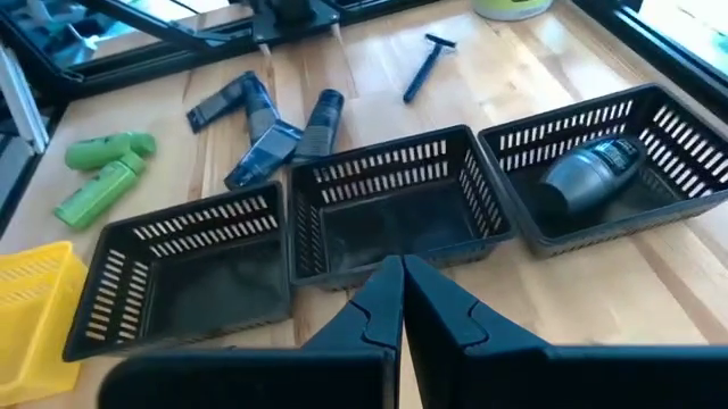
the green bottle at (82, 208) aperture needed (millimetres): 32
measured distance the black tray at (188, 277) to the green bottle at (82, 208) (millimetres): 151
